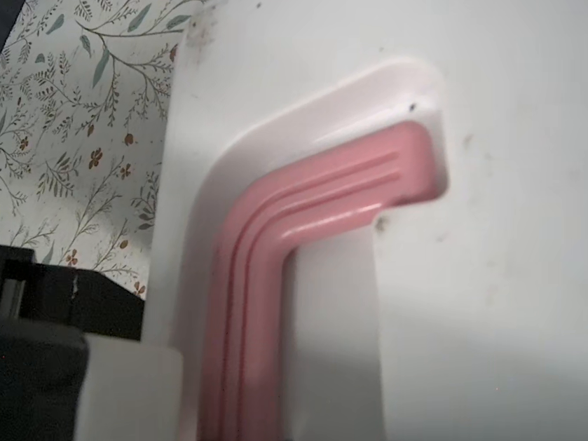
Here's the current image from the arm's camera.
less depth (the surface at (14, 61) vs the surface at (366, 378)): The surface at (366, 378)
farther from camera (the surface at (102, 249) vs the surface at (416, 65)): The surface at (102, 249)
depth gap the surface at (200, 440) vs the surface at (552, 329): 1.0 in
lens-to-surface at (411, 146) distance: 3.7 in
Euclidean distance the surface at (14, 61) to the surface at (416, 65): 22.1 in
